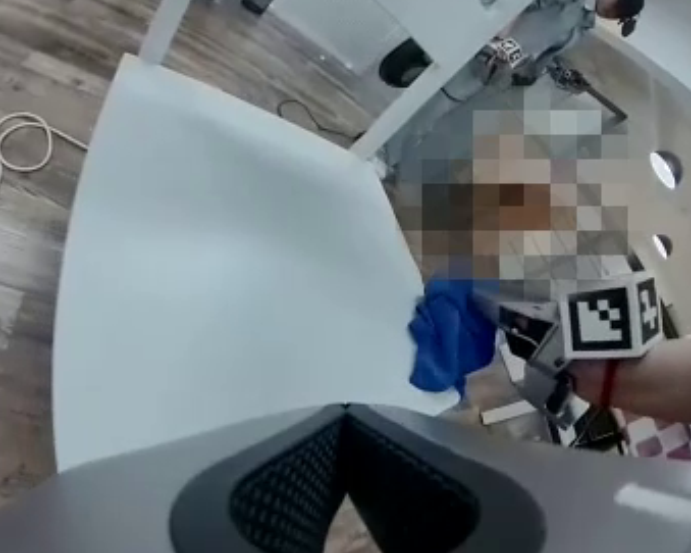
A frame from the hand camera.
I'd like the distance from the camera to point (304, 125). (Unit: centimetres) The depth is 134.9 centimetres.
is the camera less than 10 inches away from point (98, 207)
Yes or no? Yes.
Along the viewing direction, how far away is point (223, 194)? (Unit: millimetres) It's 251 millimetres away.
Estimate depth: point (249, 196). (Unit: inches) Depth: 10.7 inches.
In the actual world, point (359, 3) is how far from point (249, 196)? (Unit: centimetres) That's roughly 280.8 centimetres.
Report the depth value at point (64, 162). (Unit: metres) The depth is 0.517 metres.
